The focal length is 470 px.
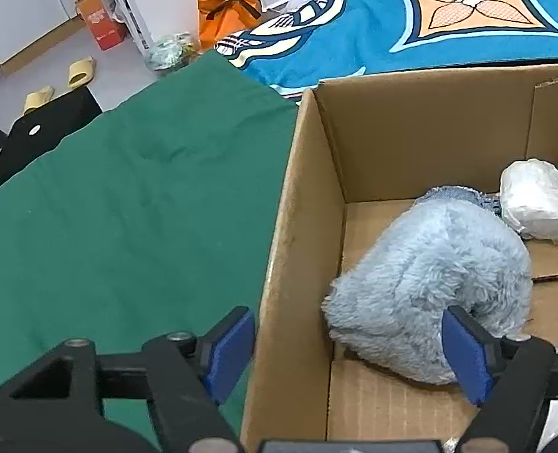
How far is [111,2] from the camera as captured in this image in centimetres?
170.1

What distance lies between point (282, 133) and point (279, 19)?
0.226 meters

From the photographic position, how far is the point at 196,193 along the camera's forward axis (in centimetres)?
38.1

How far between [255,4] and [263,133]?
3.289ft

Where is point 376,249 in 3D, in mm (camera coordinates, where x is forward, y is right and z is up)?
(200, 42, -10)

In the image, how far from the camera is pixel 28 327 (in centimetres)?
34.6

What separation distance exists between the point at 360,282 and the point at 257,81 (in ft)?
1.031

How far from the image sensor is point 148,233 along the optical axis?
36.8 cm

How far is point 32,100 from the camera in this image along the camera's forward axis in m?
1.626

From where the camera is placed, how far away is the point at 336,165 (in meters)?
0.274

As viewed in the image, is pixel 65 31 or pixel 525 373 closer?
pixel 525 373

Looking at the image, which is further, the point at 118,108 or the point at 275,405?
the point at 118,108

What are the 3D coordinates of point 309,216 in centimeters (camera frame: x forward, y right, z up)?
(21.6, 1.4, 0.5)

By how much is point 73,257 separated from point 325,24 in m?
0.358

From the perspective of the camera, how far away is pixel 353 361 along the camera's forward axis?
22.9 centimetres

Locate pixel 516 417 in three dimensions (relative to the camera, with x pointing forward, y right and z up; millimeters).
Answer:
(64, 37, -32)

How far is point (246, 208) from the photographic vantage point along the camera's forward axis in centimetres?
34.9

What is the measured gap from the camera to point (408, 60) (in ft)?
1.324

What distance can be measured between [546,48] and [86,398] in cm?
44.0

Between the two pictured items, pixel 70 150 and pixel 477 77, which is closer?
pixel 477 77

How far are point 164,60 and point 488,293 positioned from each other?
1.269 m

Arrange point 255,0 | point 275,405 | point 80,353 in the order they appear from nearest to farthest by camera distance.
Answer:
point 80,353 < point 275,405 < point 255,0

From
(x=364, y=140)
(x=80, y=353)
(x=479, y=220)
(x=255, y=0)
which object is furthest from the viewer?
(x=255, y=0)
